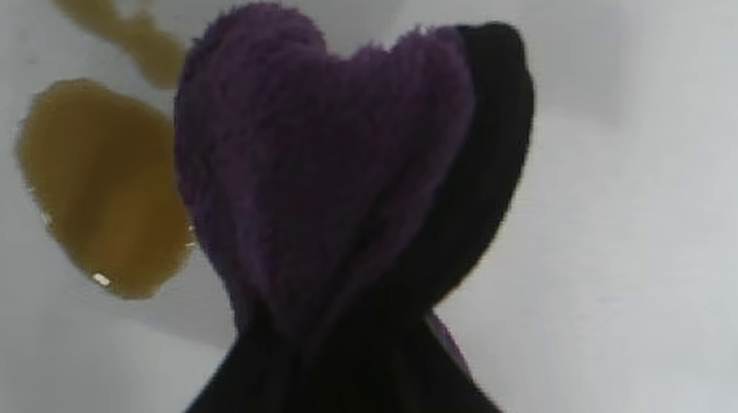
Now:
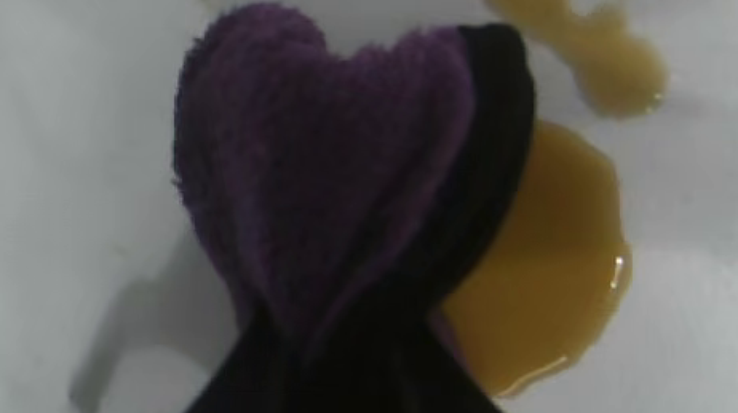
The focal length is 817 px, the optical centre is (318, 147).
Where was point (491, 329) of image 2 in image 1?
[107, 247]
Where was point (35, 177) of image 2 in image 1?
out of view
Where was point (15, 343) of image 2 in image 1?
out of view
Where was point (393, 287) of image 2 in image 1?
on the gripper
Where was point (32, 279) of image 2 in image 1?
out of view
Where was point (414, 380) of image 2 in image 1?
on the gripper
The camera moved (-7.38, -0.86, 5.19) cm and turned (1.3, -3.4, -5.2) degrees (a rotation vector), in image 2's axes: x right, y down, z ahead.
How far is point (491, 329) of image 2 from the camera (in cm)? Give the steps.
In image 1: (107, 247)
Lens distortion: small
Without the rotation = (107, 247) rotated by (-1.3, 3.4, 5.2) degrees = (149, 247)
Disparity in x = 149 - 491 = -342 px
Pixels from centre = 149 - 318 = -169 px
Depth = (focal length × move right - pixels from centre × move ahead) / disparity = (817 × (-7.38) - (-169) × 5.19) / (-342) = (-6029.46 - (-877.11)) / (-342) = -5152.35 / (-342) = 15.1 cm
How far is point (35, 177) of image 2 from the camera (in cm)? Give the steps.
In image 1: out of view, so can't triangulate
Depth by eye ≈ 17.9 cm
